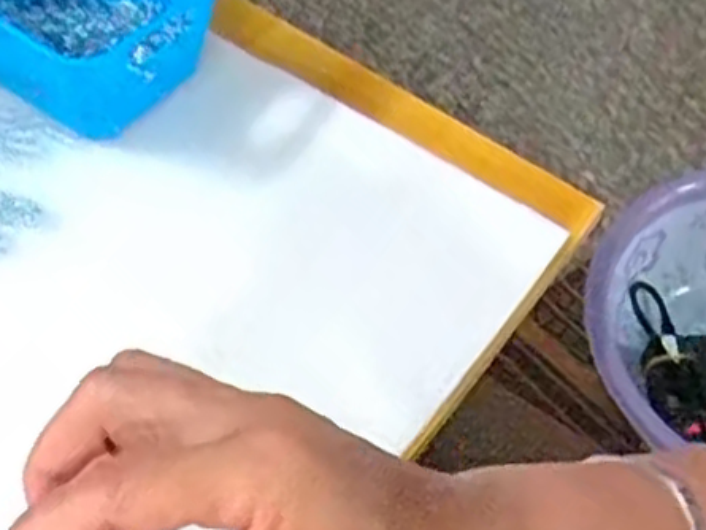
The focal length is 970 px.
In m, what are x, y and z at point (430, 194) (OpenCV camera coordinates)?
(0.037, -0.034, 0.463)

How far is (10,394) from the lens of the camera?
1.331 ft

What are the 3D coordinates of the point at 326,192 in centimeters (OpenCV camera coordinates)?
(-1.3, -3.5, 46.4)

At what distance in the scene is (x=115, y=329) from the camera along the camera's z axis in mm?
430

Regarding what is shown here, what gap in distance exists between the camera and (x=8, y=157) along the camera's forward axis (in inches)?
18.17

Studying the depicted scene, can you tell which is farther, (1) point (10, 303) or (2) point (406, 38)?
(2) point (406, 38)

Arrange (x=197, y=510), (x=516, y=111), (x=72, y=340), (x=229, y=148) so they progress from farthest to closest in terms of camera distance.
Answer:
(x=516, y=111) → (x=229, y=148) → (x=72, y=340) → (x=197, y=510)

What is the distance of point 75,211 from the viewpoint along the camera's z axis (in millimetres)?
450

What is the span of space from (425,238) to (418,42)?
2.713ft

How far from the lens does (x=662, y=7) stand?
1.244 meters

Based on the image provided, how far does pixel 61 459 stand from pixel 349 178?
0.241 m

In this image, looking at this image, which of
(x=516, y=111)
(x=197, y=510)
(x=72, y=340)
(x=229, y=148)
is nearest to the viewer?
(x=197, y=510)

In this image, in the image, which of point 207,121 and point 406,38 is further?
point 406,38

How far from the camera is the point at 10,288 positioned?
427 millimetres

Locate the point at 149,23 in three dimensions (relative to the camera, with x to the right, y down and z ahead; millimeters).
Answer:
(-100, -119, 479)

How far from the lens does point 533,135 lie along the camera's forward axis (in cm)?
115.5

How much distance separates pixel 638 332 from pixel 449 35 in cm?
60.4

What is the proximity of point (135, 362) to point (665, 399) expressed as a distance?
0.520m

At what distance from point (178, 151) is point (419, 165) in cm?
11.7

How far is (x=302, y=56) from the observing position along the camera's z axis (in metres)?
0.547

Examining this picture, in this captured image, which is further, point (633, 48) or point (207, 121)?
point (633, 48)

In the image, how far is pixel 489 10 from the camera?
4.145 ft

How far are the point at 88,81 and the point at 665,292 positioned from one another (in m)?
0.494
